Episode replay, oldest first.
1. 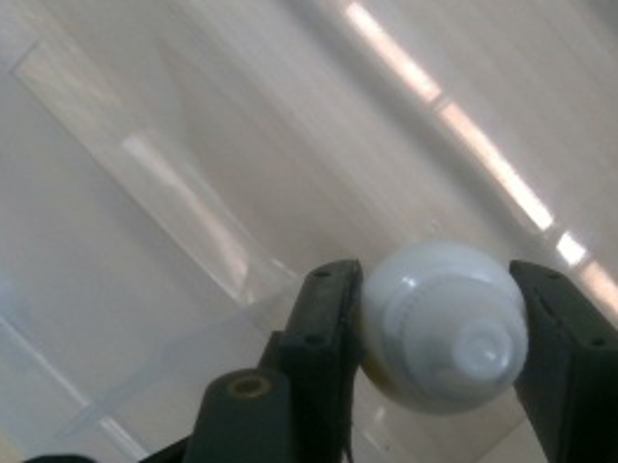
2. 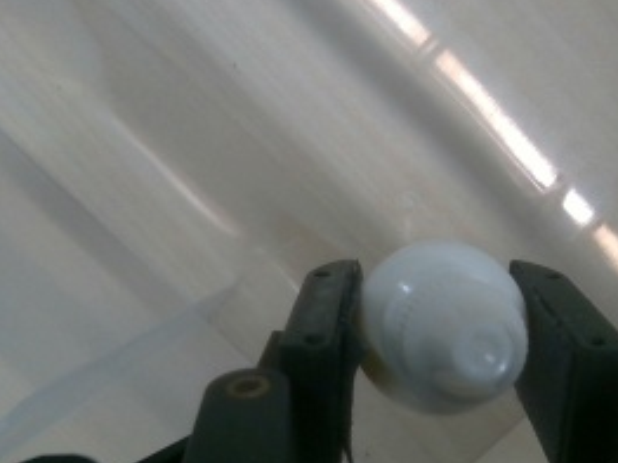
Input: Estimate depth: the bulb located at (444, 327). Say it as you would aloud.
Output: eighty millimetres
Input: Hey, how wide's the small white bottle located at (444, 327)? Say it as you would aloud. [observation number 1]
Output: twenty-seven millimetres
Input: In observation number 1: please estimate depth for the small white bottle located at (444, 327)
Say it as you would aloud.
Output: eighty millimetres
